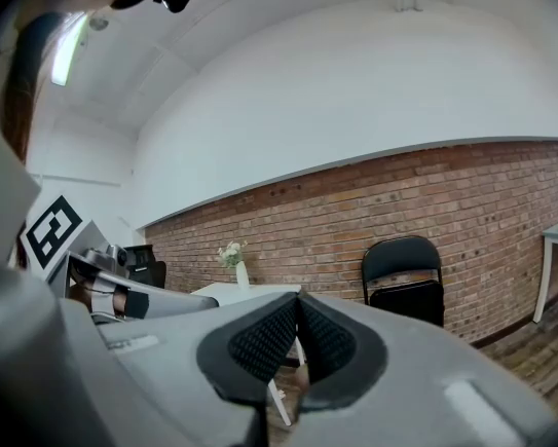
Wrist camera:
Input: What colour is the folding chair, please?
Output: The folding chair is black.
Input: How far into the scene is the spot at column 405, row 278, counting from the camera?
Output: The picture puts the spot at column 405, row 278 at a depth of 69.5 cm.
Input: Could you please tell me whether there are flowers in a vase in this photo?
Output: Yes, there are flowers in a vase near the wall.
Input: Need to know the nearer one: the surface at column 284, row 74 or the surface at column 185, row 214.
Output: From the camera's viewpoint, the closer of the surface at column 284, row 74 and the surface at column 185, row 214 is the surface at column 284, row 74.
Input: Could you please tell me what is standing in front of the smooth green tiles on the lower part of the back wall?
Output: The lower part of the back wall is actually brick rather than green tiles, and a folding chair stands in front of it.
